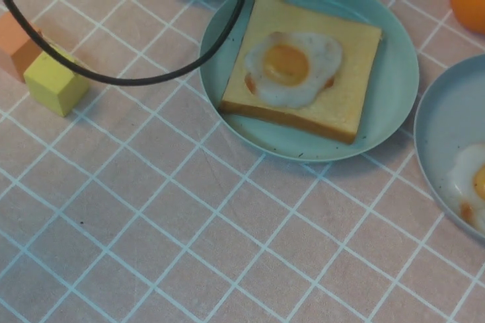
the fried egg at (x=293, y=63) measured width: 75mm.
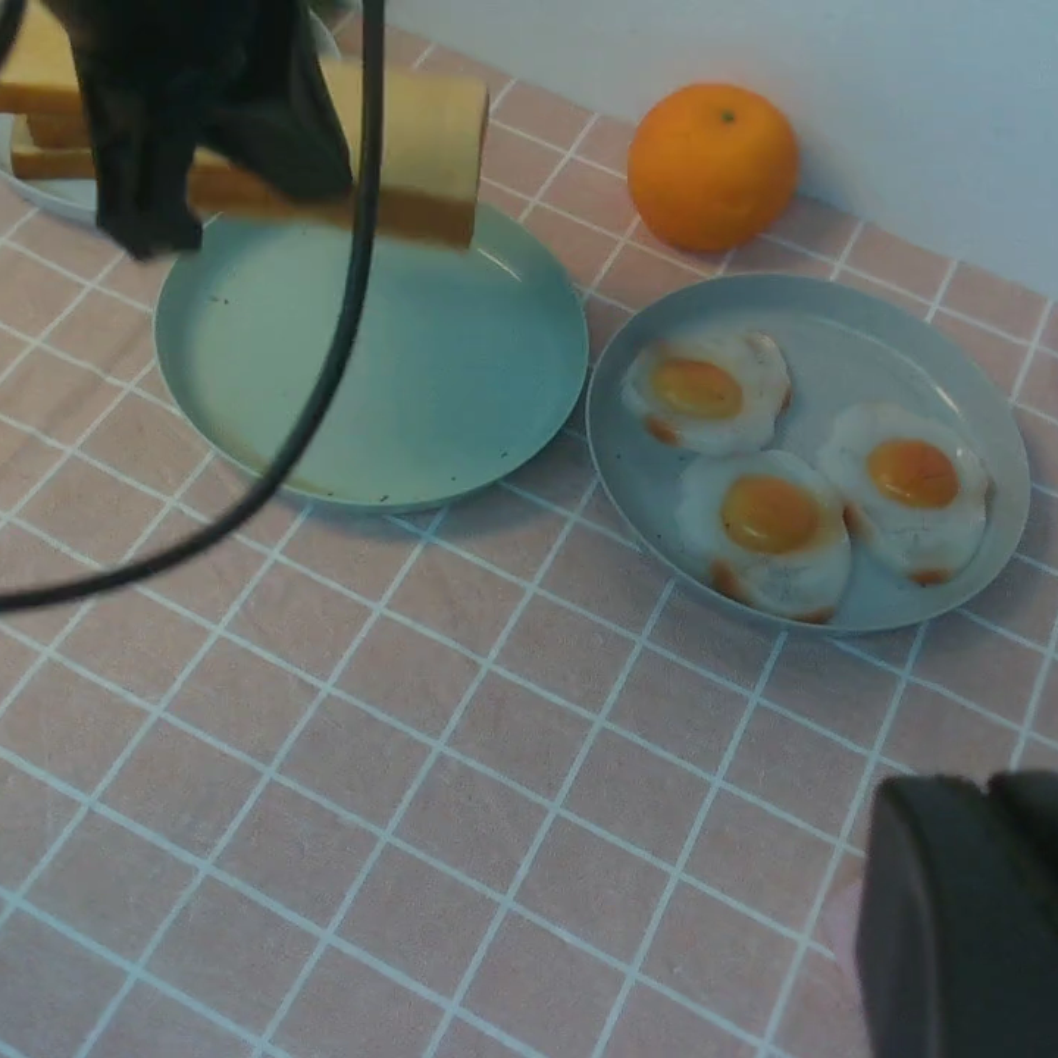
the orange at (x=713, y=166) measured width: 78mm.
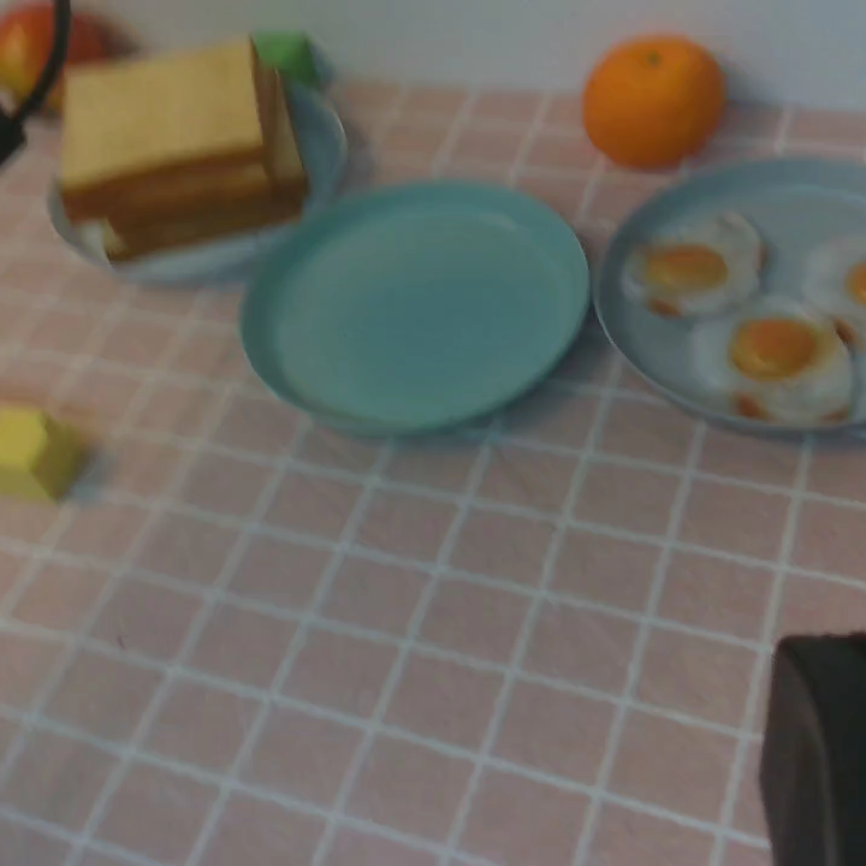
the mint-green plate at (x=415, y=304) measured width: 186mm.
